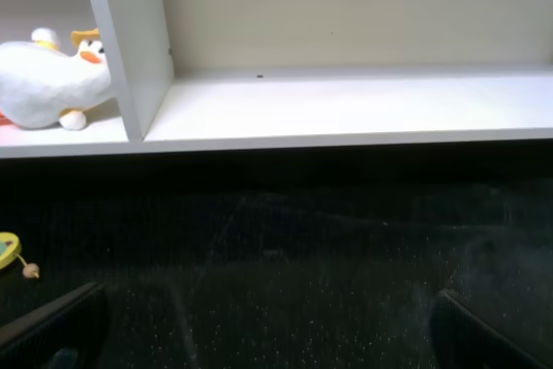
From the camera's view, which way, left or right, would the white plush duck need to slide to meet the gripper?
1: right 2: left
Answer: 1: right
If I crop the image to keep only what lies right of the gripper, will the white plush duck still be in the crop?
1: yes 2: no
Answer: 2: no
